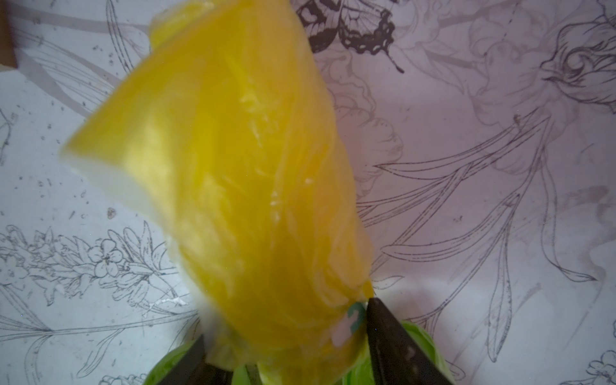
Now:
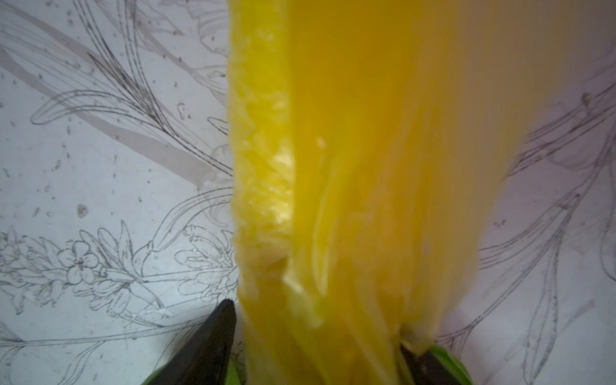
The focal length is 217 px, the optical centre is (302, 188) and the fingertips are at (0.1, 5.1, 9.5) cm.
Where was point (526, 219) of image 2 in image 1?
[479, 215]
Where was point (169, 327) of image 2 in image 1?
[181, 314]
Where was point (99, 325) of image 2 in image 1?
[120, 314]
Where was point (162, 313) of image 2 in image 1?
[176, 302]
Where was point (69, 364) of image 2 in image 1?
[91, 351]
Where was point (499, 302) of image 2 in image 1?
[462, 287]
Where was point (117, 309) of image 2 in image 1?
[137, 299]
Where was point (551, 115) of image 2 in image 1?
[491, 132]
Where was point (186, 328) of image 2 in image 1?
[196, 315]
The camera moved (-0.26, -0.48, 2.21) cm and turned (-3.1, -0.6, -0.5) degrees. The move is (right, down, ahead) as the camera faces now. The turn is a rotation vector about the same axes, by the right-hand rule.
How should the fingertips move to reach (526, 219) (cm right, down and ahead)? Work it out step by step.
Same point in image 1: (479, 215)
Lens distortion: small
With the camera's turn undone = (479, 215) rotated by (3.1, 0.6, 0.5) degrees = (482, 205)
Parallax in x = 482 - 526 = -44 px
Pixels from centre = 482 - 302 = 180 px
Depth = (focal length · move right - pixels from centre · move ahead) / parallax = (217 · (-0.26) - 180 · 2.21) / (-44) = (-56.42 - 397.8) / (-44) = -454.22 / (-44) = 10.3 cm
Right of the camera = (x - centre x) · depth / focal length = (526 - 302) · 10.3 / 217 = 10.6 cm
Down from the camera = (y - centre y) · depth / focal length = (219 - 188) · 10.3 / 217 = 1.5 cm
From the fingertips = (right, down, depth) - fingertips = (10.6, 1.5, 10.3) - (0.1, 5.1, 9.5) = (10.5, -3.6, 0.8) cm
Between the fingers? no
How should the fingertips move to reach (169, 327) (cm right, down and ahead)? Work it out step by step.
Same point in image 1: (181, 314)
Lens distortion: small
With the camera's turn undone = (181, 314) rotated by (3.1, 0.6, 0.5) degrees = (186, 297)
Parallax in y = 297 - 327 = -30 px
Pixels from centre = 297 - 188 = 109 px
Depth = (focal length · move down - pixels from centre · move ahead) / parallax = (217 · (-0.48) - 109 · 2.21) / (-30) = (-104.16 - 240.89) / (-30) = -345.05 / (-30) = 11.5 cm
Right of the camera ≈ -7.1 cm
Down from the camera ≈ 6.9 cm
From the fingertips = (right, down, depth) - fingertips = (-7.1, 6.9, 11.5) - (0.1, 5.1, 9.5) = (-7.2, 1.8, 2.0) cm
Between the fingers? no
